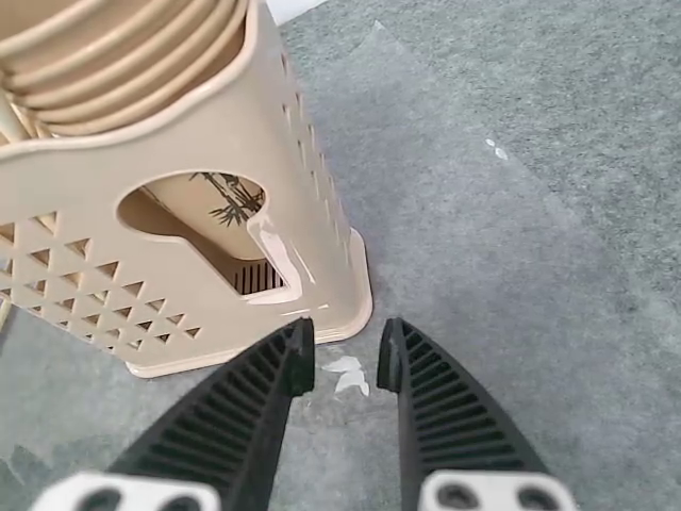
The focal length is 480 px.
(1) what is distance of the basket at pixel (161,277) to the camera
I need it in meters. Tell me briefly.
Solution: It's roughly 0.184 m from the lens.
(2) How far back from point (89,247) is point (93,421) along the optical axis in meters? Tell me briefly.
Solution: Approximately 0.104 m.
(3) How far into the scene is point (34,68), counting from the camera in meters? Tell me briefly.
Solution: Depth: 0.111 m.
